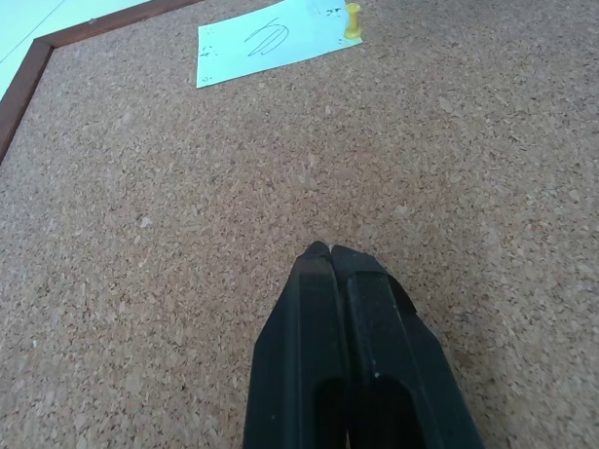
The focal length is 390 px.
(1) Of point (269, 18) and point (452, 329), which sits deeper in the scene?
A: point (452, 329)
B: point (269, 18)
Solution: B
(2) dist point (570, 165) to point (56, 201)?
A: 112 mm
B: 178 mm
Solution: B
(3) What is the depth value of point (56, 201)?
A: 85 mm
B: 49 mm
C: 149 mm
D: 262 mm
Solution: C
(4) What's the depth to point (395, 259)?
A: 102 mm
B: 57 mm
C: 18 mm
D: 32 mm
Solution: A
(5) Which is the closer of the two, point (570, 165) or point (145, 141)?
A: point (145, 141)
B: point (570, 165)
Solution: B
